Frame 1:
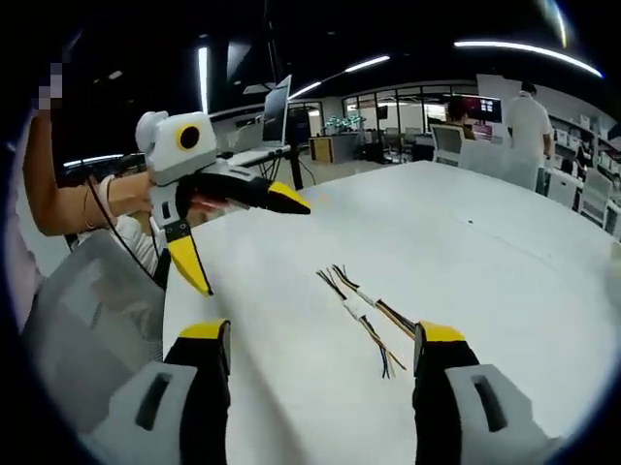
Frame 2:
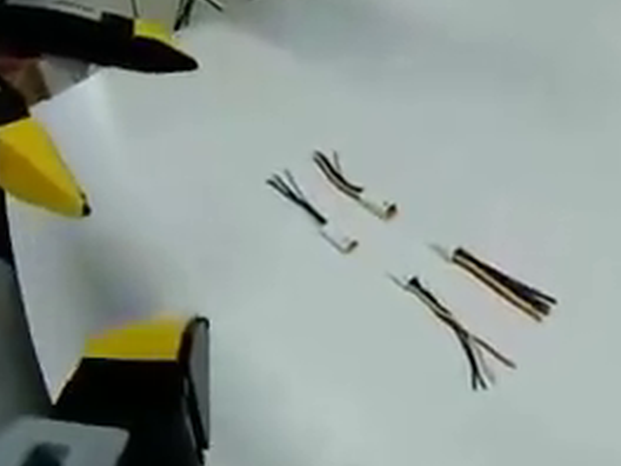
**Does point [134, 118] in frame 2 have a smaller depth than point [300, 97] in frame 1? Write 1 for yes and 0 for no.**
1

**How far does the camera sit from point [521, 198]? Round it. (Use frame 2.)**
12 in.

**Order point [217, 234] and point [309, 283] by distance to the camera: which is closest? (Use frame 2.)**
Point [309, 283].

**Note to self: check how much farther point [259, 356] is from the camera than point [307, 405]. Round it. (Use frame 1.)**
2 in.

